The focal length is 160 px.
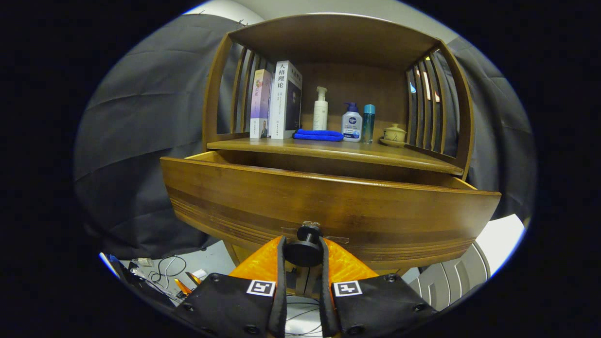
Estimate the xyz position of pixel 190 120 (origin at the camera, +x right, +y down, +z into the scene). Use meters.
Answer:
(-0.603, -0.315, 0.686)

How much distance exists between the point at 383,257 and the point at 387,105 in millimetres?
576

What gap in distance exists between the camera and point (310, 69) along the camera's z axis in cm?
52.1

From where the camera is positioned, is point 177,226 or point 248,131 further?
point 177,226

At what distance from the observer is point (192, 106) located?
67.6cm

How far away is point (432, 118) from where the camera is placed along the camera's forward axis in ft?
0.971

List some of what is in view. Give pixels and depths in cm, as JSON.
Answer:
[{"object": "drawer", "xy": [327, 204], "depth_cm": 13.9}]

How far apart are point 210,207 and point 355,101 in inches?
22.88

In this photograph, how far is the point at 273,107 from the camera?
15.58 inches

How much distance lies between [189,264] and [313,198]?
3.573 feet

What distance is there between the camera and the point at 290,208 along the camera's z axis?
0.150m

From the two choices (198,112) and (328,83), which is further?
(198,112)

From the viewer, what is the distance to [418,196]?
113 mm

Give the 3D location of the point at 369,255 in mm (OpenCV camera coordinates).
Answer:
(78, 112, 143)

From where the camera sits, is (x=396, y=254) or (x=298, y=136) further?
(x=298, y=136)

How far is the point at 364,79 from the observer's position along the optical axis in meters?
0.483

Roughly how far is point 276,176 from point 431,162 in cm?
27.4

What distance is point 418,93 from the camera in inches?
13.83
